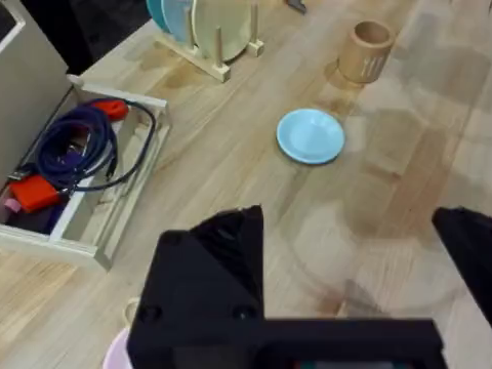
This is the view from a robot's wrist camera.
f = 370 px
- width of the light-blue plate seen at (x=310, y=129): 8 cm
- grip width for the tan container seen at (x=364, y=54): 5 cm
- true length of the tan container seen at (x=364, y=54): 8 cm
